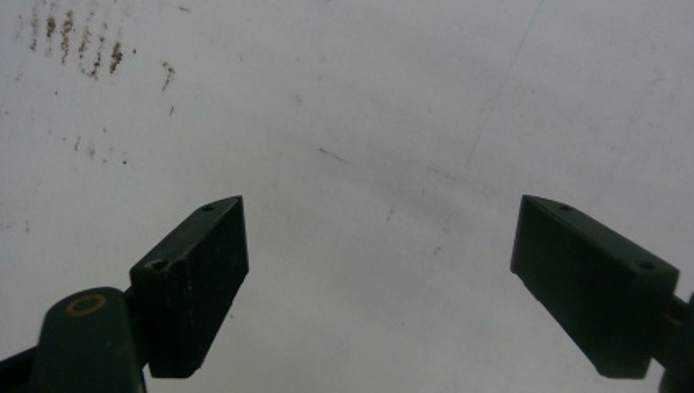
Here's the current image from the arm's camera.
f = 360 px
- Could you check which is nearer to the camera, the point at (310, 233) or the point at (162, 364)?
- The point at (162, 364).
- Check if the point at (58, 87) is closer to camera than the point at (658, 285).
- Nope.
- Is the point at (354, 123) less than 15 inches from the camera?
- Yep.
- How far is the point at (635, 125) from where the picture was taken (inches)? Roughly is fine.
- 6 inches.
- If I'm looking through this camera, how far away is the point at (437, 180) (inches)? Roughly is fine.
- 6 inches.
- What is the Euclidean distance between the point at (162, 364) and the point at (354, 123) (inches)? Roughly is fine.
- 5 inches.
